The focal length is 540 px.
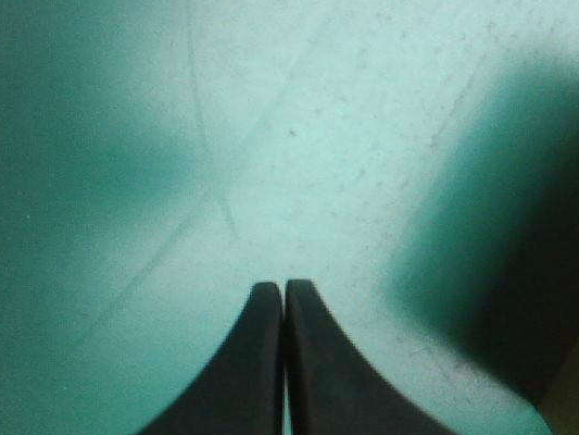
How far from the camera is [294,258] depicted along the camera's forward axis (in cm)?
22.0

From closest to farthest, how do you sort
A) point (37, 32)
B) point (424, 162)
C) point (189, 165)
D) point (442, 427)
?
point (442, 427) < point (37, 32) < point (189, 165) < point (424, 162)

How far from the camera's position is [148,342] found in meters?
0.209

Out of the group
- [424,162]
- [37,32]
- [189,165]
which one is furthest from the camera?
[424,162]

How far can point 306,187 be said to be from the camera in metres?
0.214

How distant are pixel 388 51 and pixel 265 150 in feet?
0.206

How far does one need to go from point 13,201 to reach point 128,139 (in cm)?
4.3

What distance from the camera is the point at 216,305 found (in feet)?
0.704

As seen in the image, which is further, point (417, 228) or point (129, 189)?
point (417, 228)

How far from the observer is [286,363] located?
0.347ft

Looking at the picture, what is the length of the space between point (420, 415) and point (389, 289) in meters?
0.171

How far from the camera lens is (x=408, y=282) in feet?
0.794

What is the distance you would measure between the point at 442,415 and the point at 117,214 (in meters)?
0.182

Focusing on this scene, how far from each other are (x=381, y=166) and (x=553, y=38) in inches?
3.78

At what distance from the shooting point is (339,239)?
22.5 centimetres

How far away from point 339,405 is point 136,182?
0.138 m

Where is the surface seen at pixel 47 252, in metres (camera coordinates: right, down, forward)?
(-0.084, 0.012, 0.188)

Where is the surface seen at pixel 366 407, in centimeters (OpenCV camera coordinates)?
(1.0, 2.5, 7.2)

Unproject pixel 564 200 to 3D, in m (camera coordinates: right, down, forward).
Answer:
(0.130, -0.008, 0.259)

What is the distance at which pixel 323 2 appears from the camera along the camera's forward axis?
19.6cm

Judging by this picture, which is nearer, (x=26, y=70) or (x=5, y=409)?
(x=26, y=70)

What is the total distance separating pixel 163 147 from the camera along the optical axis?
0.191 m

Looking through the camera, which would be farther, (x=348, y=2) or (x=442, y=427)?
(x=348, y=2)
